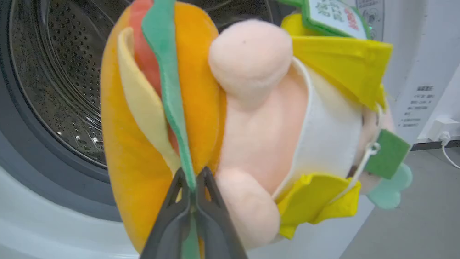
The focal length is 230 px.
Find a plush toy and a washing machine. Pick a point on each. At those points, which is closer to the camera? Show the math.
Plush toy: at (253, 101), depth ~ 9.4 cm
Washing machine: at (10, 206), depth ~ 25.3 cm
Comparison: 9.4 < 25.3
Closer: plush toy
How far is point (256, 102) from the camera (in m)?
0.095
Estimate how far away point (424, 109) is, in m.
0.228
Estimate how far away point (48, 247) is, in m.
0.290
